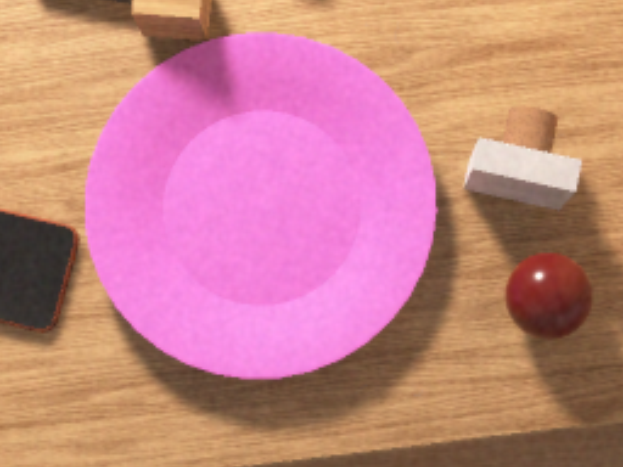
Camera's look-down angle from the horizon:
81°
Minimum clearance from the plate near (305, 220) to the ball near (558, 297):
5.5 centimetres
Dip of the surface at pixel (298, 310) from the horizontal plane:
18°
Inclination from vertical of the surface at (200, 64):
67°
